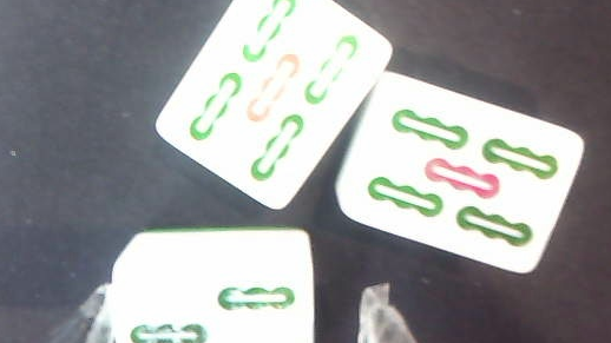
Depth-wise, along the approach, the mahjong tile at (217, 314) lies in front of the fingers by eighteen millimetres.
